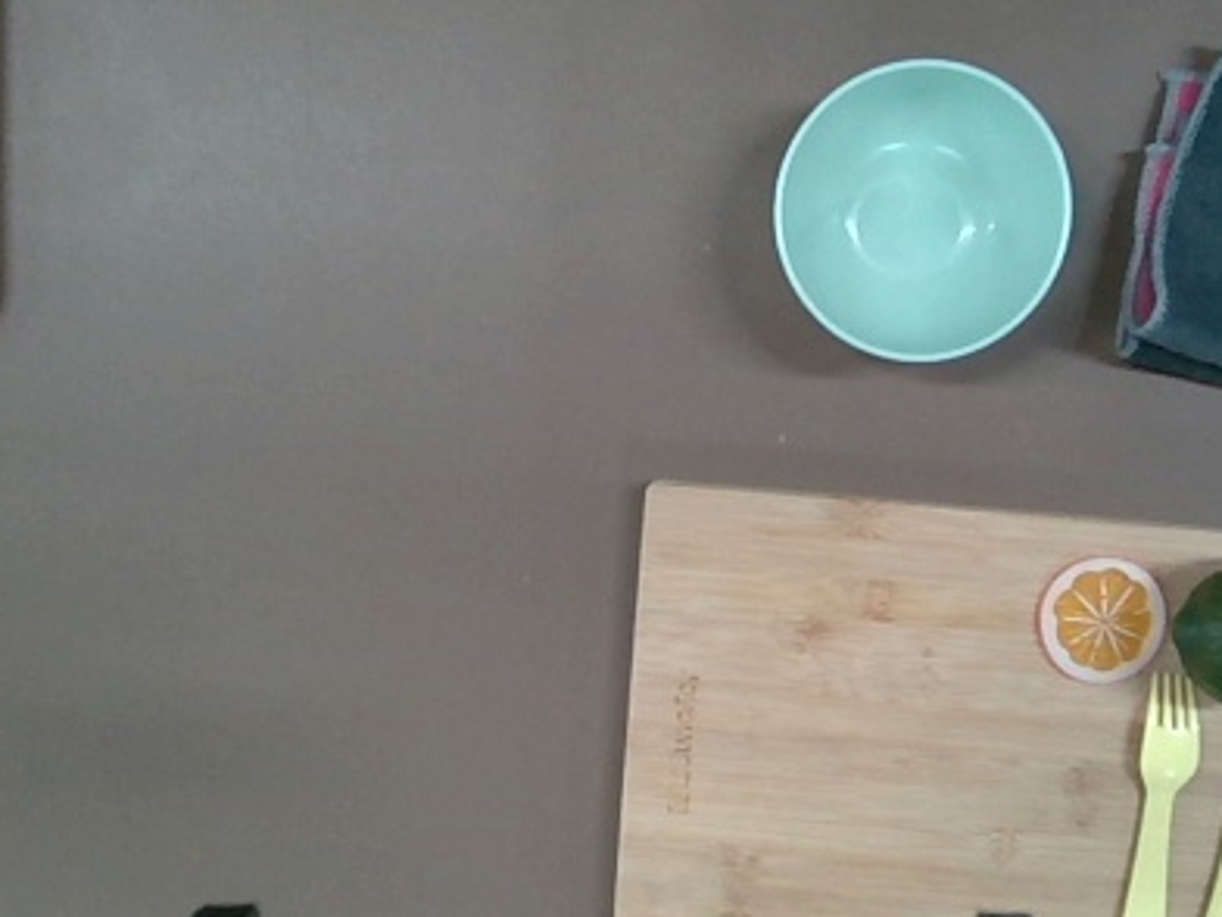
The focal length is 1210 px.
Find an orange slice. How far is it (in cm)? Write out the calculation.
Pixel: (1098, 622)
Endpoints: (1036, 619), (1164, 619)
Size in pixels = 1164 − 1036 = 128 px
Physical size ≈ 5.7 cm
Distance from the camera = focal length × physical size / size in pixels = 1210 × 5.7 / 128 = 53.9 cm
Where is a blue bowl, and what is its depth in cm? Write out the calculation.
Pixel: (921, 210)
Endpoints: (922, 60), (922, 360)
Size in pixels = 360 − 60 = 300 px
Physical size ≈ 12.1 cm
Distance from the camera = focal length × physical size / size in pixels = 1210 × 12.1 / 300 = 48.8 cm
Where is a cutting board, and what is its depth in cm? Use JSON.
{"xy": [865, 762], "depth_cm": 56.4}
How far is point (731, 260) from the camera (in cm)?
55.0
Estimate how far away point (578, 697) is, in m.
0.58
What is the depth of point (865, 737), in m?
0.56
